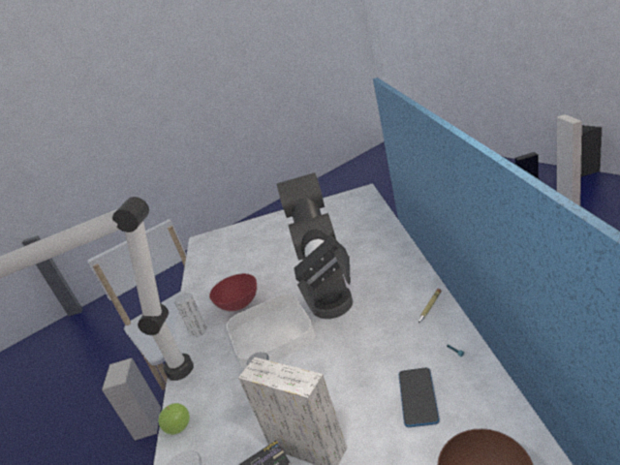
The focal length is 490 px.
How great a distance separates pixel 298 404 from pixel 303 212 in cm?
47.8

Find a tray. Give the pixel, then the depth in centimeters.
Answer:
(270, 329), 140.5 centimeters

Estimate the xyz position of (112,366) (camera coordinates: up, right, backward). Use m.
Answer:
(-0.638, -0.935, -2.338)

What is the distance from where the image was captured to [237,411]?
1.176 m

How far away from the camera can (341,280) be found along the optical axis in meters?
1.343

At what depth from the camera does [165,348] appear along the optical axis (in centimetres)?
128.4

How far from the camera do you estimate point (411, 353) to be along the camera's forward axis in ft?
3.914

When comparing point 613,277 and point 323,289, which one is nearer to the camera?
point 613,277

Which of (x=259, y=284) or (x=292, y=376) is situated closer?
(x=292, y=376)

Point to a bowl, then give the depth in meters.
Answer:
(234, 292), 1.603 meters

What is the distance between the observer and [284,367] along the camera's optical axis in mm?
946

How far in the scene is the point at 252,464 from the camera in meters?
0.973

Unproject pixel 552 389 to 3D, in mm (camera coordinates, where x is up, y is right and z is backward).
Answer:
(-351, 541, -1066)

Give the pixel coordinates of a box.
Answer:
(294, 411)

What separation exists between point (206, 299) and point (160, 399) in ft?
4.074

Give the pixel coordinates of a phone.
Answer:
(418, 397)

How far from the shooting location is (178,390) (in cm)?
128.9

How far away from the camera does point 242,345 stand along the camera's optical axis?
1.378 meters

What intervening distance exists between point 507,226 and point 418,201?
71.3cm

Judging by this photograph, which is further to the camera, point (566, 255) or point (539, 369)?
point (539, 369)

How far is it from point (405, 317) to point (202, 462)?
61.3 cm
